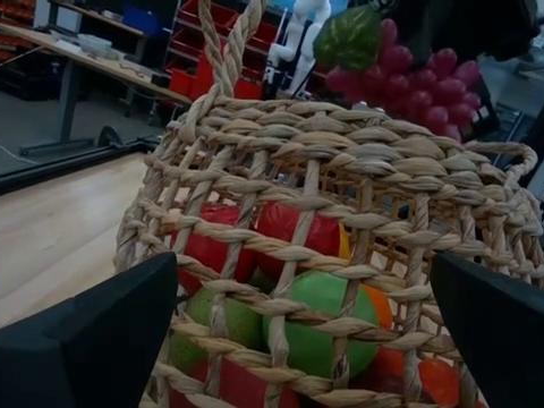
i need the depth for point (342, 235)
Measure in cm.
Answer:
16.3 cm.
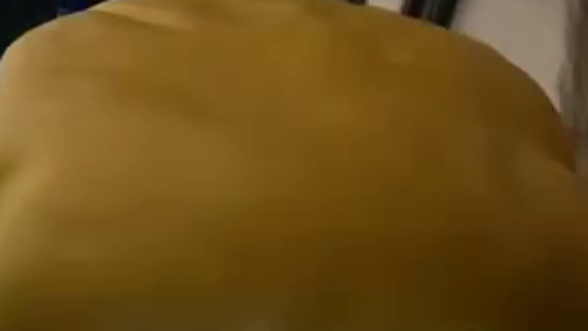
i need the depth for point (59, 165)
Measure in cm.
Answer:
7.0 cm.
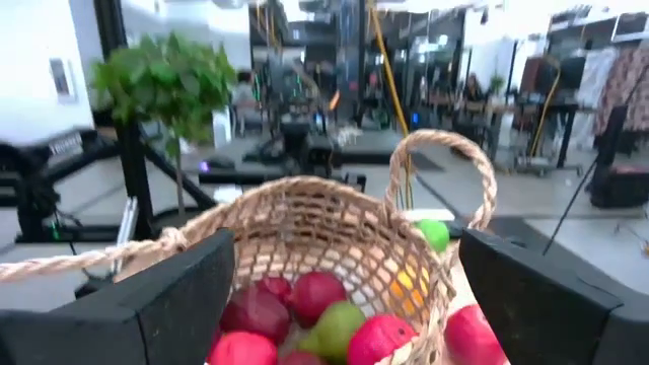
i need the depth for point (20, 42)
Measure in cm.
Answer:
420.7 cm.
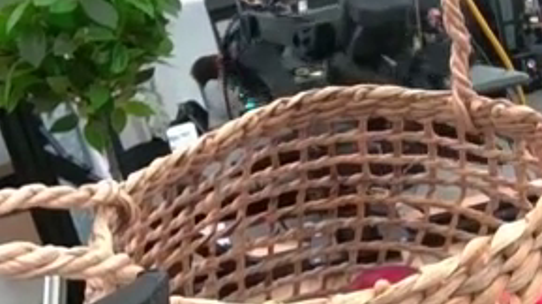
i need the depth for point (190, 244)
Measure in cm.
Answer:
41.1 cm.
